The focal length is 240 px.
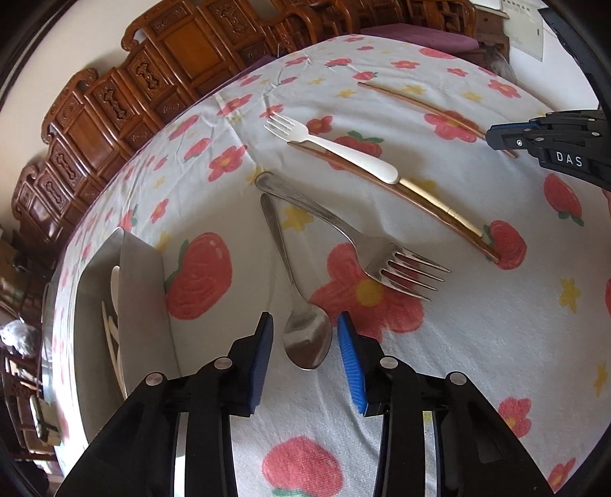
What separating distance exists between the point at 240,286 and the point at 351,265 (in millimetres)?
78

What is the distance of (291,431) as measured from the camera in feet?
0.357

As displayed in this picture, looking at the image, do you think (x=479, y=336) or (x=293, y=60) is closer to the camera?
(x=479, y=336)

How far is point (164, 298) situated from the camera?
181 mm

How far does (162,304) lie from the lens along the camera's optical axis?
0.175 meters

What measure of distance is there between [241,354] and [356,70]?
1.247ft

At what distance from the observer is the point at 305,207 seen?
0.172 metres

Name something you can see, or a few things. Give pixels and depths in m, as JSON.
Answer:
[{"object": "steel spoon", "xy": [302, 325], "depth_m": 0.132}, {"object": "pale chopstick", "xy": [439, 203], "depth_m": 0.134}, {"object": "brown chopstick", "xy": [420, 203], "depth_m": 0.141}, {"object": "white-handled fork", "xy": [332, 147], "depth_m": 0.179}, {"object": "grey utensil box", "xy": [141, 306], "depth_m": 0.148}, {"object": "steel fork", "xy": [367, 245], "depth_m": 0.143}]

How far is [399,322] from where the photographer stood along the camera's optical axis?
0.385 ft

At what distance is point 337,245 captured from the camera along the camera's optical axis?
0.491 ft

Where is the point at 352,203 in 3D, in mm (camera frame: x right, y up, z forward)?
(33, 40, 160)

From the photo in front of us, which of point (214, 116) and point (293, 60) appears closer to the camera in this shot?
point (214, 116)

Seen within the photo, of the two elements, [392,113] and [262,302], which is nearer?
[262,302]

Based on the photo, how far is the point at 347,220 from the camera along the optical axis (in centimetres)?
15.6

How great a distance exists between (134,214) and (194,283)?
0.222 meters

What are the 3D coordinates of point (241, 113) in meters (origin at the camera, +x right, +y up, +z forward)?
(-0.095, 0.220, 0.294)

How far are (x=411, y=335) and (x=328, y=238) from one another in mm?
80

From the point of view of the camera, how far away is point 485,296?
104 millimetres
